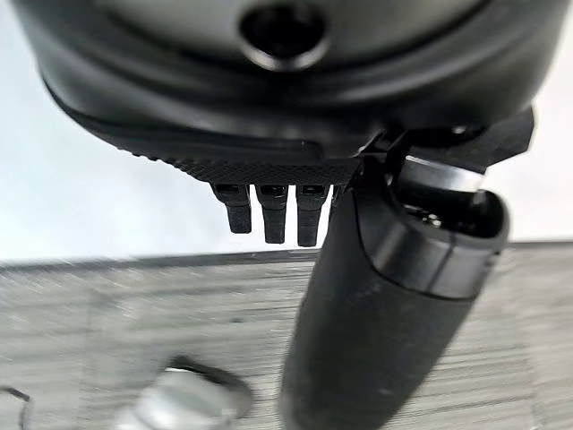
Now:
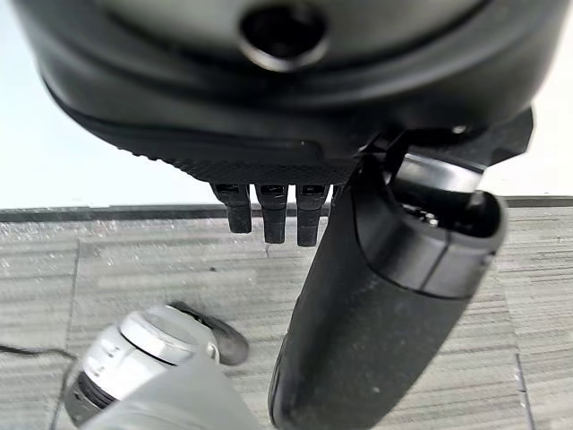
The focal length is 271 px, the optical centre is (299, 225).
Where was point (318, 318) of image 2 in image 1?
on the gripper
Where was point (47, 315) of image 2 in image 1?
[64, 372]
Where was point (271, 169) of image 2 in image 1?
on the gripper
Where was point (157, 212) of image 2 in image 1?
[177, 259]
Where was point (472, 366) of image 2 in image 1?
[491, 416]
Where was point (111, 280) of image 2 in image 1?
[130, 334]
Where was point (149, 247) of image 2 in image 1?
[170, 298]
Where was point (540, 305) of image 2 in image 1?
[557, 351]
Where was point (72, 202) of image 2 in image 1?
[88, 250]
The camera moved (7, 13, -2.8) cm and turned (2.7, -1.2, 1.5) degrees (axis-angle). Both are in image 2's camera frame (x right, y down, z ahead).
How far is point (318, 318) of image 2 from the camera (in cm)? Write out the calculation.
Match in image 1: it moves with the camera, so can't triangulate
Depth by eye ≈ 7.8 cm
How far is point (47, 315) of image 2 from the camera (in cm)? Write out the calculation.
Match in image 1: (64, 372)
Lens distortion: small
With the camera's turn undone = (64, 372) rotated by (-2.7, 1.2, -1.5) degrees = (72, 392)
Parallax in y = 392 − 315 = 77 px
Pixels from centre = 392 − 225 = 167 px
Depth = (focal length × move down − pixels from centre × move ahead) ÷ parallax = (271 × 13 − 167 × (-2.8)) ÷ 77 = (3523 − (-467.6)) ÷ 77 = 3990.6 ÷ 77 = 51.8 cm
